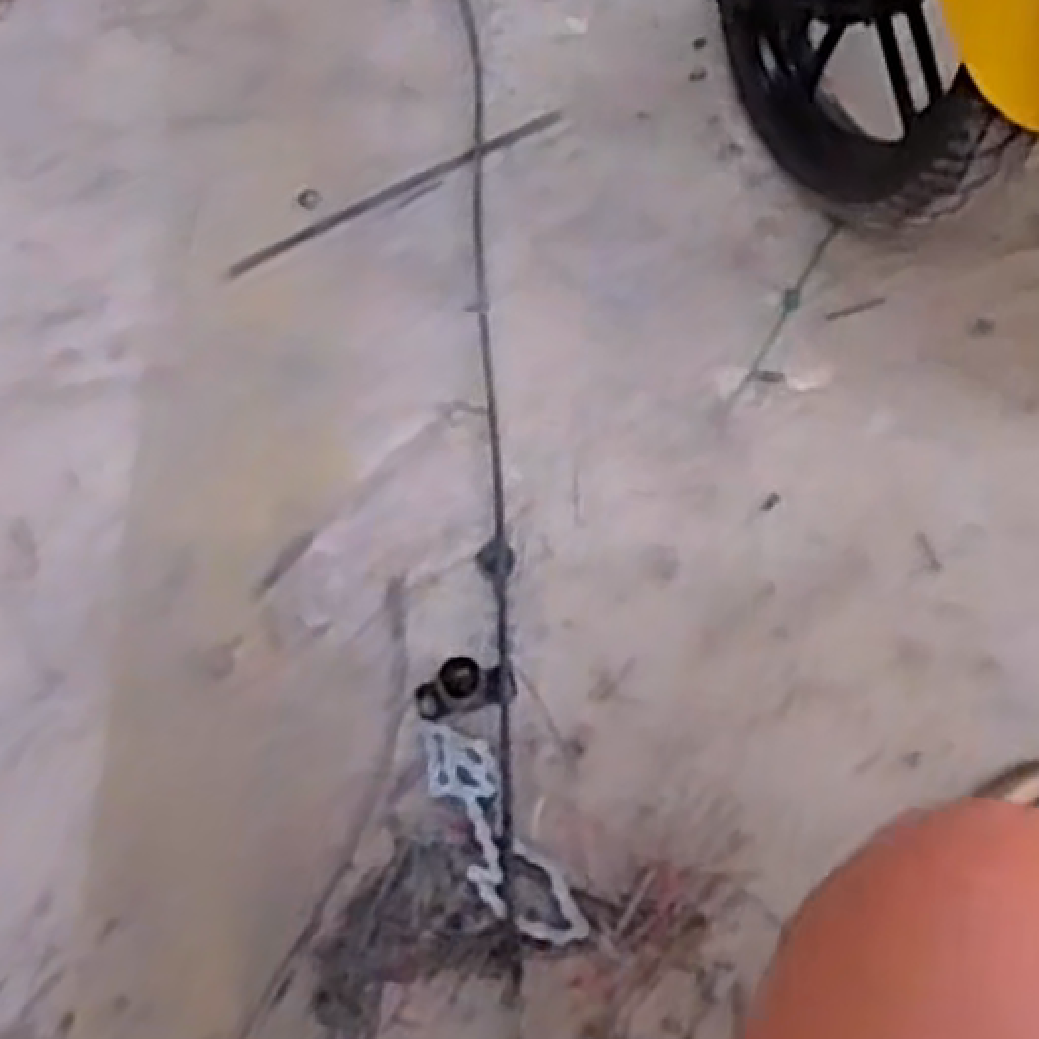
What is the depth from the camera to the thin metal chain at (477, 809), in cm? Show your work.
Edge pixels: (425, 720), (553, 950)
Real size parallel to the image plane ≈ 15.8 cm
Size in the image = sqrt((553 - 425)^2 + (950 - 720)^2) = 263 px
Focal length ≈ 1420 px
Depth = focal length * real size / size in the image = 1420 * 15.8 / 263 = 85.3 cm
